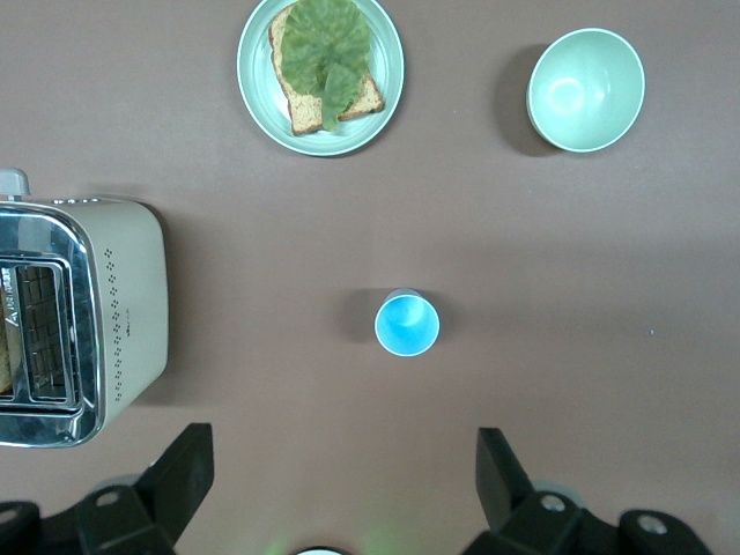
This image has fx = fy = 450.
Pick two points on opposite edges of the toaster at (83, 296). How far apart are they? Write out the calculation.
Physical span ≈ 25.7 cm
Opposite edges: (83, 199), (83, 442)
Apparent span = 442 - 199 = 243 px
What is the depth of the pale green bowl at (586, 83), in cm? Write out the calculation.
Physical span ≈ 13.2 cm
Opposite edges: (537, 65), (636, 115)
Apparent span = sqrt((636 - 537)^2 + (115 - 65)^2) = 111 px
Distance from the camera = focal length * physical span / apparent span = 450 * 13.2 / 111 = 53.5 cm
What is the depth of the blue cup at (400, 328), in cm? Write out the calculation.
Physical span ≈ 8.5 cm
Opposite edges: (383, 346), (428, 301)
Apparent span = sqrt((428 - 383)^2 + (346 - 301)^2) = 64 px
Distance from the camera = focal length * physical span / apparent span = 450 * 8.5 / 64 = 59.8 cm
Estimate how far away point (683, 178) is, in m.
0.59
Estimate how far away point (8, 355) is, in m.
0.45
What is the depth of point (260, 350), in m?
0.63
